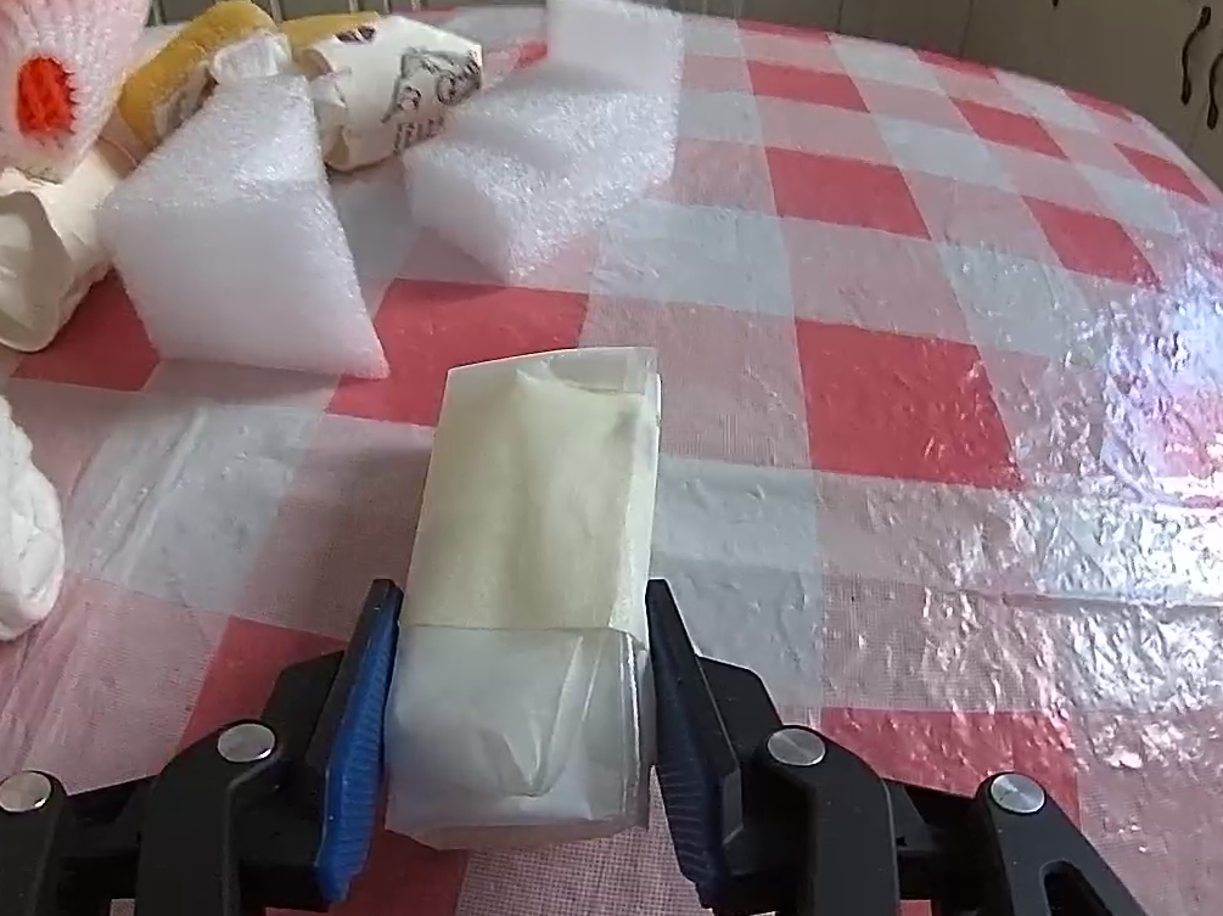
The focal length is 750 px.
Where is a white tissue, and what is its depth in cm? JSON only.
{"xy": [519, 707], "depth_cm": 9.2}
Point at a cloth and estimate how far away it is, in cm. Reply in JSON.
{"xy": [1026, 470], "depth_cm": 15.6}
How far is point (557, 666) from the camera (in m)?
0.10
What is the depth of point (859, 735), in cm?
11.7
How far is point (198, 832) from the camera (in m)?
0.06
